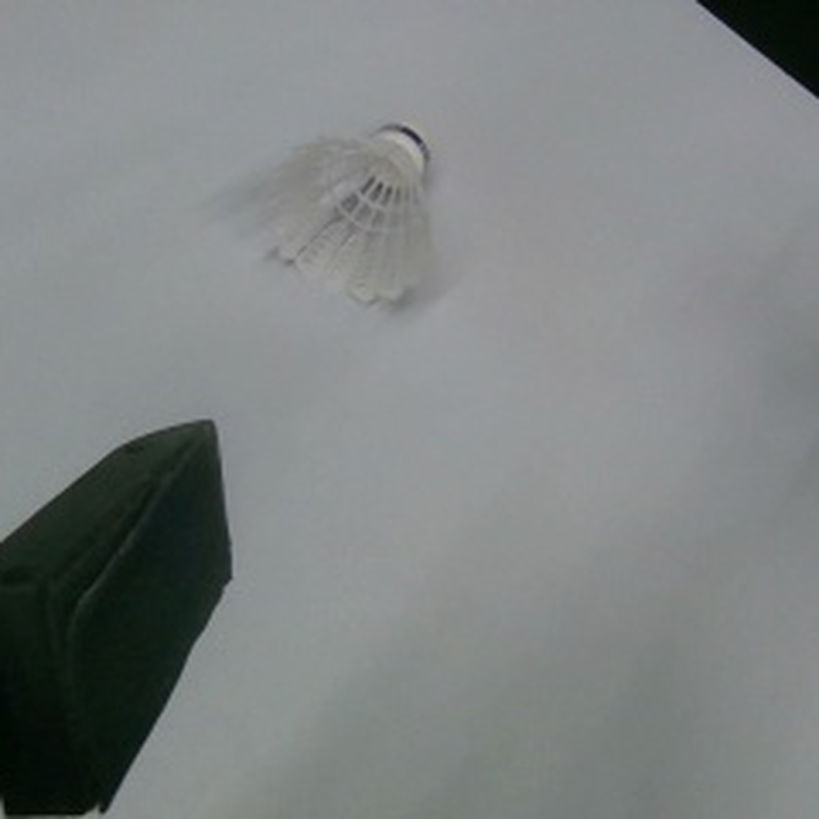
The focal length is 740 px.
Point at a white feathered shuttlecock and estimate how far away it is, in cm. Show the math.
Pixel: (346, 206)
Endpoints: (271, 213), (424, 213)
Size in pixels = 424 − 271 = 153 px
Real size ≈ 6.4 cm
Depth = focal length × real size ÷ size in pixels = 740 × 6.4 ÷ 153 = 31.0 cm
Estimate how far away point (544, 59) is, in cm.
38.1
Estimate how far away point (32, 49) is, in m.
0.30
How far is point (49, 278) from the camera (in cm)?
26.0
